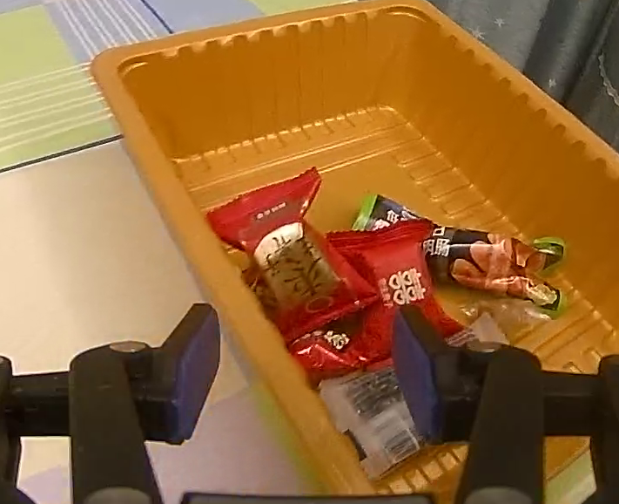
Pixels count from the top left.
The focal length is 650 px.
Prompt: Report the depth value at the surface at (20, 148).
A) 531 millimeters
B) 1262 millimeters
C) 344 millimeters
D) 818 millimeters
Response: C)

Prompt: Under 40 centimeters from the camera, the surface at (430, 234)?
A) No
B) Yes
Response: B)

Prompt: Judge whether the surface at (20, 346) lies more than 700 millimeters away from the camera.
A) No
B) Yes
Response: A)

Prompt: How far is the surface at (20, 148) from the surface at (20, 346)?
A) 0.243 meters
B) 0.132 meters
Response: B)

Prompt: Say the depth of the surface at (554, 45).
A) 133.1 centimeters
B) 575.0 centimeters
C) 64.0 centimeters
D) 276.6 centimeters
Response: A)

